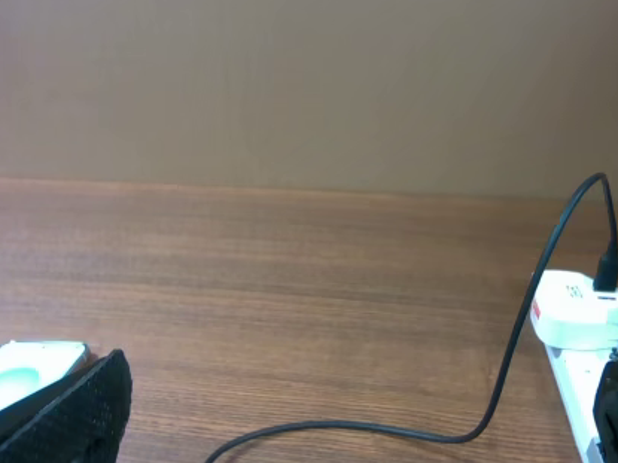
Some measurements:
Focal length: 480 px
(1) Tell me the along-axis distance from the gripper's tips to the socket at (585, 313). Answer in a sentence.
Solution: The forward distance from the fingertips along the gripper's pointing direction to the socket at (585, 313) is 0.197 meters.
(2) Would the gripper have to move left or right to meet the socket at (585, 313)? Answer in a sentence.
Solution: To grasp the socket at (585, 313), the jaws have to slide right.
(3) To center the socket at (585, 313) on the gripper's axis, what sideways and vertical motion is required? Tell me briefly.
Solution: It's 0.150 meters to the right and 0.132 meters down.
